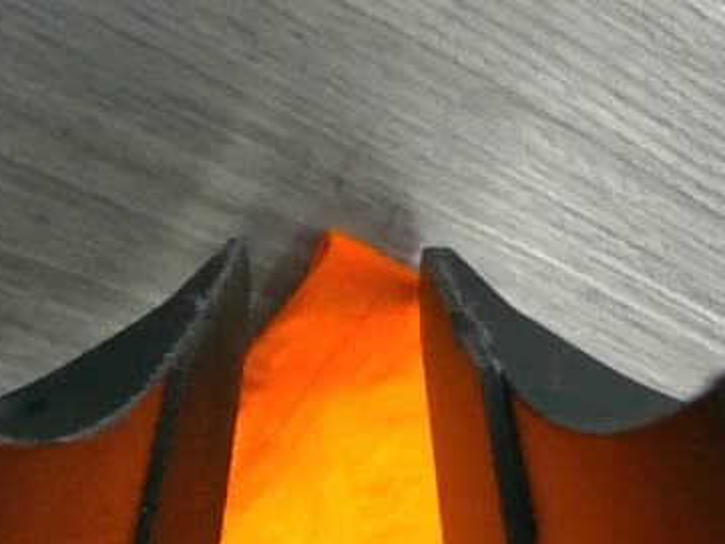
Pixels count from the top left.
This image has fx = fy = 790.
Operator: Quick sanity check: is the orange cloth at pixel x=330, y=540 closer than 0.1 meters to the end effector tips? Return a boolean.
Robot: true
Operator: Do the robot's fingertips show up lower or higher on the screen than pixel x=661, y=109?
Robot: lower
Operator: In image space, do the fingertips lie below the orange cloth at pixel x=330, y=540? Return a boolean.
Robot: false
